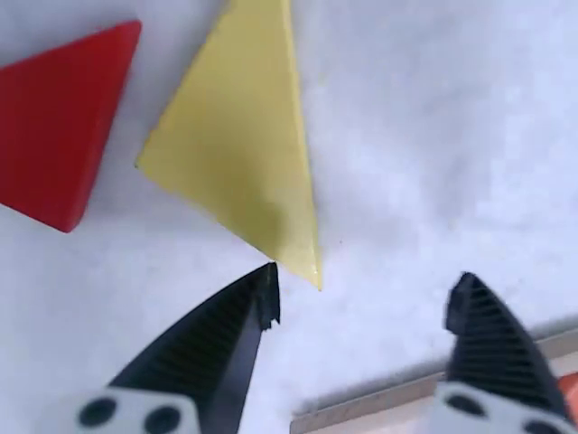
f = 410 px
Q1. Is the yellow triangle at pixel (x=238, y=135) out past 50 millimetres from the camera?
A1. Yes.

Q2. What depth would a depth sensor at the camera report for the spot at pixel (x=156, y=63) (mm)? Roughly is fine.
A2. 113

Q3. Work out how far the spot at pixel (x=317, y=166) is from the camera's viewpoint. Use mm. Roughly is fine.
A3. 127

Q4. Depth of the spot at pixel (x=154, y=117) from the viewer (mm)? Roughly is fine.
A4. 120

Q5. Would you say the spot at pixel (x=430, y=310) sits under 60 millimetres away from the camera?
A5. No.

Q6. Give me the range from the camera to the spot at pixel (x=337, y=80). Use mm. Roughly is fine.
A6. 114

